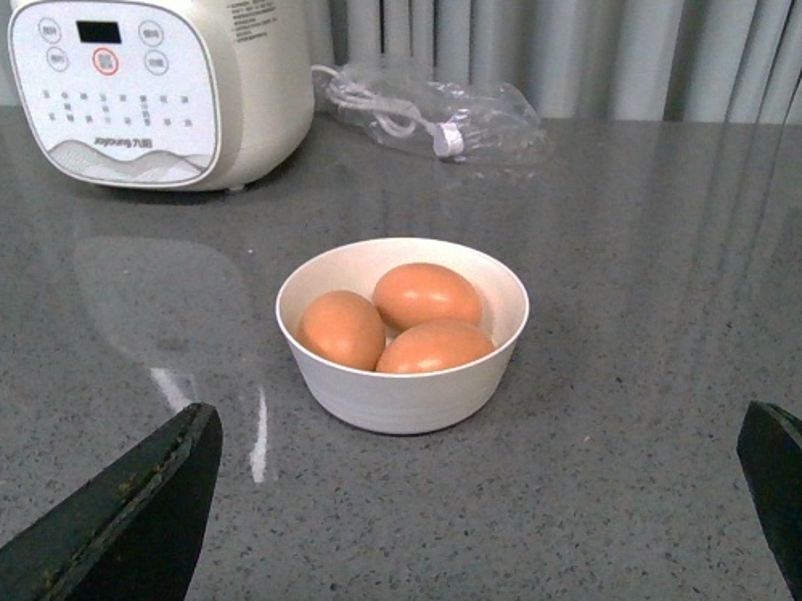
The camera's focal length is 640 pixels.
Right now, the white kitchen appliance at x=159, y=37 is 40.9 centimeters from the gripper tips.
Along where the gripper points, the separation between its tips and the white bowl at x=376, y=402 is 12.8 centimeters.
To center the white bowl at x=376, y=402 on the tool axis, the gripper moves 2.5 centimeters left and 10.7 centimeters down.
